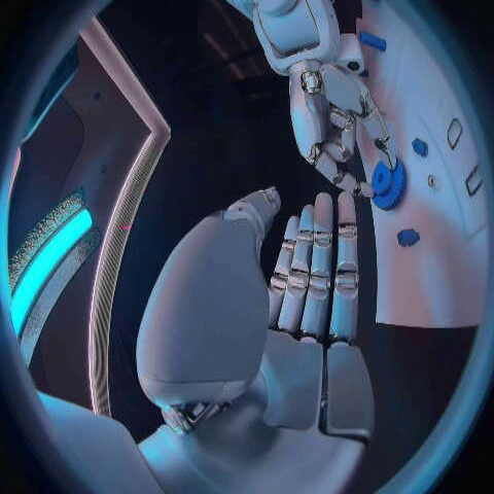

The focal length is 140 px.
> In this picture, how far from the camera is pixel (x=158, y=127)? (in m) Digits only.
1.359
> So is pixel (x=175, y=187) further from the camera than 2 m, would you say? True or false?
false
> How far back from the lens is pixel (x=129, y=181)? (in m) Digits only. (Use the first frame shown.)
1.093
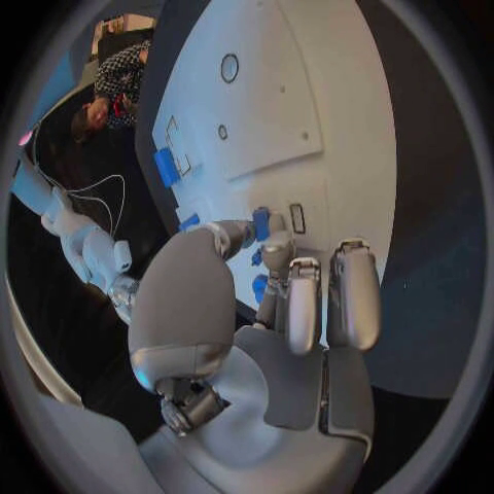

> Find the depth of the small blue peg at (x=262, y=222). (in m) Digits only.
0.129
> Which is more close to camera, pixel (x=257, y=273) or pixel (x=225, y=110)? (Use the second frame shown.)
pixel (x=225, y=110)
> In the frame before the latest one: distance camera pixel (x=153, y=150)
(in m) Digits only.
1.313
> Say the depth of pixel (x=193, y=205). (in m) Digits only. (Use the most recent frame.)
0.244
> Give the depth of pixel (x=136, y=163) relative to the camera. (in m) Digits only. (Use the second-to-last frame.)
1.151
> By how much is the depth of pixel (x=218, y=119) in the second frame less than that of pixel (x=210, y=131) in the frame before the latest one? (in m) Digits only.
1.004
